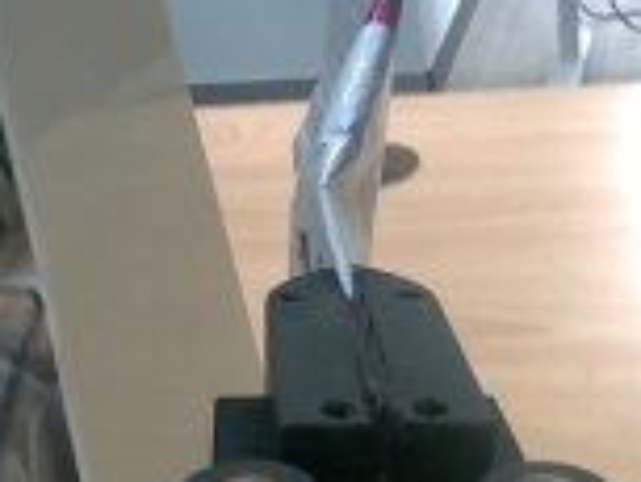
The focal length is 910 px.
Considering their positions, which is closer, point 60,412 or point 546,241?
point 60,412

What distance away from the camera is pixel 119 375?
242 millimetres

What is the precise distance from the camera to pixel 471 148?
491mm

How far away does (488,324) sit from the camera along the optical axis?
371 mm

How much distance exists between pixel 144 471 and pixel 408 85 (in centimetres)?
177.2

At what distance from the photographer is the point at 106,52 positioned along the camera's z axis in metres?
0.233

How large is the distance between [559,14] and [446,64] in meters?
0.276

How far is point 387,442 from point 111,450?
6.98 inches

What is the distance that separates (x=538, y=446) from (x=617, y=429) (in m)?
0.028

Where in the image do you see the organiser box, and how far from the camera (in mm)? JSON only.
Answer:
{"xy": [94, 186], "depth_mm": 229}

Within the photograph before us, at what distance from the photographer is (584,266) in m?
0.393

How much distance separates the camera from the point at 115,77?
238 mm

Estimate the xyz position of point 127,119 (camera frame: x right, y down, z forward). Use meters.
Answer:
(-0.052, -0.032, 0.244)

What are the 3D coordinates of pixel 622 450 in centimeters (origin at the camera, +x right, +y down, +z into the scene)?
(10.0, 7.0, 30.7)

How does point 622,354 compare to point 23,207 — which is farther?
point 622,354

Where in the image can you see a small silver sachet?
[345,106]

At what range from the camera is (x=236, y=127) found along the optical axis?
0.564 meters

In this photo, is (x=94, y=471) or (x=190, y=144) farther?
(x=190, y=144)

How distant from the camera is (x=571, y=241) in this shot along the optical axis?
40.9 centimetres
